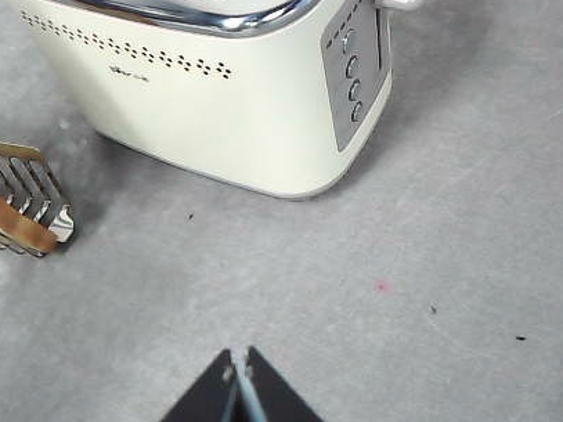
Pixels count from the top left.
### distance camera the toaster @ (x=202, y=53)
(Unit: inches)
about 13.6 inches

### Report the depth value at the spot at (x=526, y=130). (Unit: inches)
about 18.5 inches

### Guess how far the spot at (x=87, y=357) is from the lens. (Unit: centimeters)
about 43.0 centimeters

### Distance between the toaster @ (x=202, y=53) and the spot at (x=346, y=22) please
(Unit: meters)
about 0.084 meters

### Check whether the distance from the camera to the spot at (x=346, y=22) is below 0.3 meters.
nope

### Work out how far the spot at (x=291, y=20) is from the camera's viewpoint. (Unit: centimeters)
about 32.5 centimeters

